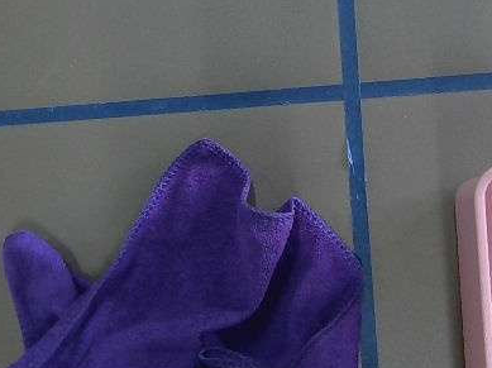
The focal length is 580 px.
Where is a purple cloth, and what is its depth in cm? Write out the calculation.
Pixel: (216, 333)
Edges: (10, 290), (359, 290)
Size in pixels = 359 − 10 = 349 px
True size ≈ 21.8 cm
Depth = focal length × true size / size in pixels = 580 × 21.8 / 349 = 36.2 cm
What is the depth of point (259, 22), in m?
0.366
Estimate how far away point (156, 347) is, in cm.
34.2
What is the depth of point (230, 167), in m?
0.361
